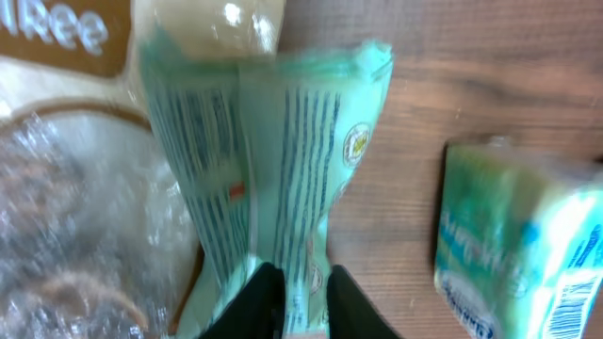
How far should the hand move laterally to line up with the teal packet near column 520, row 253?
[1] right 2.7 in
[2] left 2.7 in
[1]
